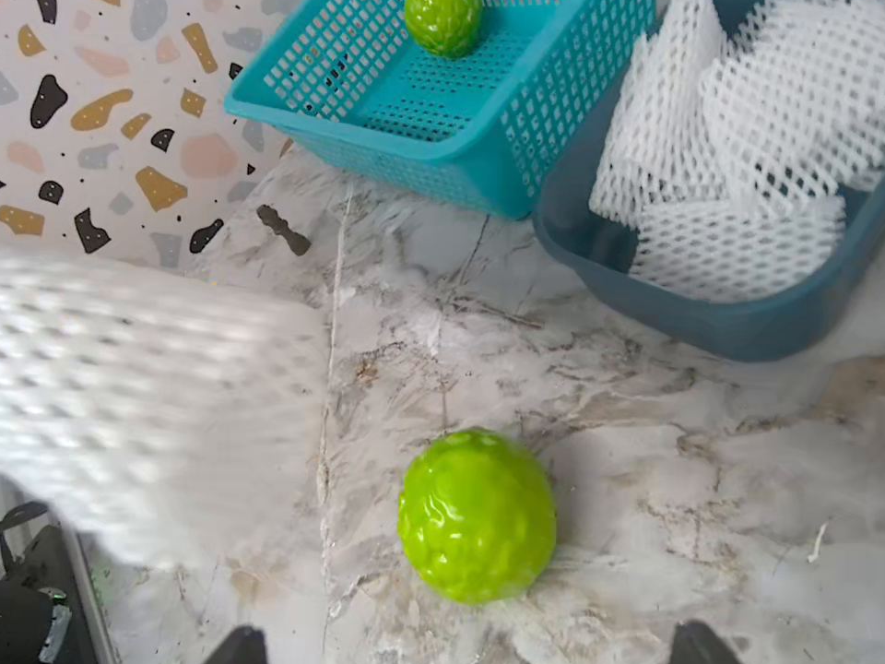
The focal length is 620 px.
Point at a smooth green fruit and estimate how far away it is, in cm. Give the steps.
Position in the image: (478, 508)
Edges: (399, 535), (551, 497)
Apparent size = √((551 − 399)² + (535 − 497)²) = 157 px
True size ≈ 7.0 cm
Distance = focal length × true size ÷ apparent size = 620 × 7.0 ÷ 157 = 27.6 cm
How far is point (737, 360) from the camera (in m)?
0.309
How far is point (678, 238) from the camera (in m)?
0.333
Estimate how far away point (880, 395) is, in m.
0.268
